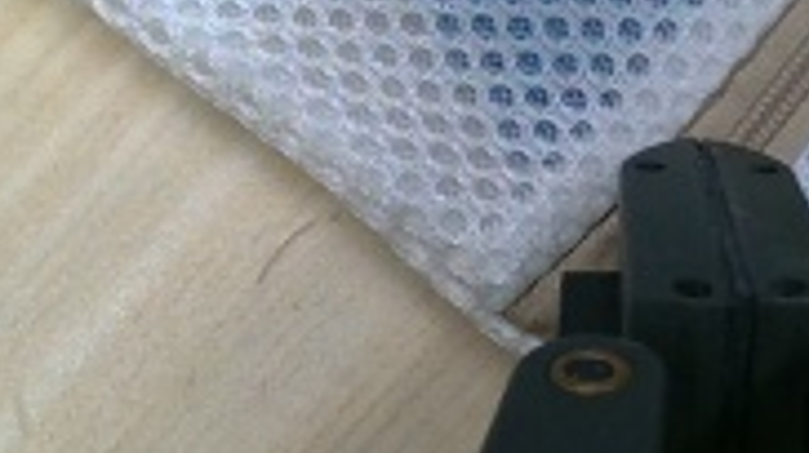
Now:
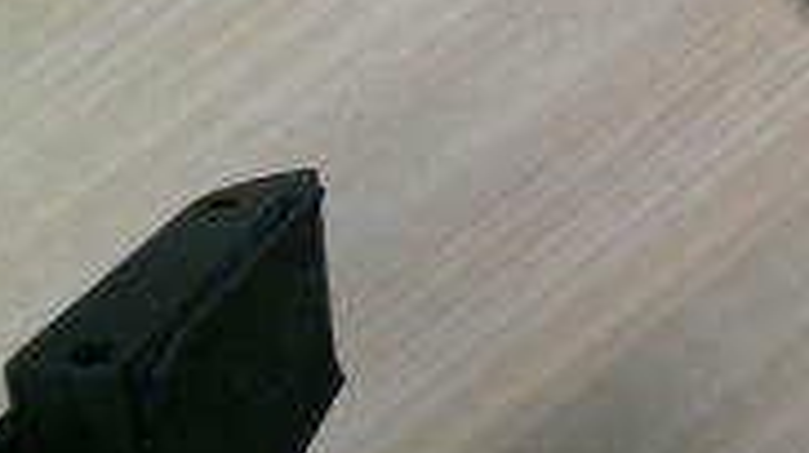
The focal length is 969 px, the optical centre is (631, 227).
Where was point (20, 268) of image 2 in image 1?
out of view
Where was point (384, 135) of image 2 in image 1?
out of view
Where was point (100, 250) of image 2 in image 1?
out of view
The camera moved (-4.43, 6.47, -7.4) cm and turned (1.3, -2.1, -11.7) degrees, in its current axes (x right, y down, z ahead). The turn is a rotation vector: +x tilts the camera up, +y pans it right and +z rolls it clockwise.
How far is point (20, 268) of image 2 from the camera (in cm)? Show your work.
In image 1: out of view, so can't triangulate
Depth by eye ≈ 15.3 cm
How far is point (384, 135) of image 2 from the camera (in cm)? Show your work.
In image 1: out of view, so can't triangulate
Depth by eye ≈ 16.6 cm
